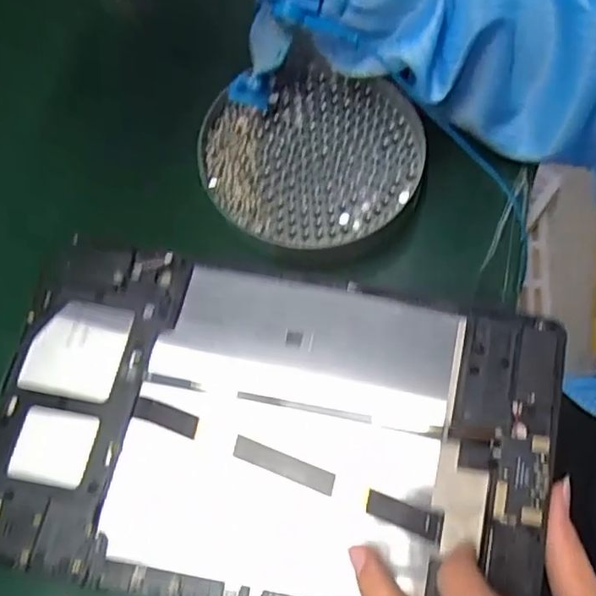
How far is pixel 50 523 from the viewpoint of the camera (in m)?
0.253

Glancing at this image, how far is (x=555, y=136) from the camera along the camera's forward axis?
1.035ft

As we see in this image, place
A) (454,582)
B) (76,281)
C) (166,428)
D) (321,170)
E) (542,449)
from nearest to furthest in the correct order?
(454,582)
(542,449)
(166,428)
(76,281)
(321,170)

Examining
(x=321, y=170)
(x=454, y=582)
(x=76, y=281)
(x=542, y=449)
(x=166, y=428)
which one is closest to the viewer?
(x=454, y=582)

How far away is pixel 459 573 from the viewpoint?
0.203m

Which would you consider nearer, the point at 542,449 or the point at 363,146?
the point at 542,449

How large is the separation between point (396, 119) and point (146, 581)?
0.857ft

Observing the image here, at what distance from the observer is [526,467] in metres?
0.240

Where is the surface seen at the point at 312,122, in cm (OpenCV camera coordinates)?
(1.0, -9.2, 34.7)

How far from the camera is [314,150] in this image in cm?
33.9

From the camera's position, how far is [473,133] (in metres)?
0.328

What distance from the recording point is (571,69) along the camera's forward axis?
0.292 m

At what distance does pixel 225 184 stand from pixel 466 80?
0.130m

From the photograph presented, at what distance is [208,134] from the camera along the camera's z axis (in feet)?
1.123

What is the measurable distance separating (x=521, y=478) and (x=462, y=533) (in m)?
0.035

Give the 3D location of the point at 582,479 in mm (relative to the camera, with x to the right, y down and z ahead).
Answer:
(223, 142, 435)

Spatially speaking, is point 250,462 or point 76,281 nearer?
point 250,462

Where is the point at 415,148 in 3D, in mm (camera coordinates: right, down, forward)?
(64, -78, 332)

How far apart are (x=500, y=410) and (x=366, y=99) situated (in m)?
0.189

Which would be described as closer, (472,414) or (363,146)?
(472,414)

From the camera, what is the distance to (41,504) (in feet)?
0.839

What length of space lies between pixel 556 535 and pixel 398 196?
18.6 cm

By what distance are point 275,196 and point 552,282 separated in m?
0.850
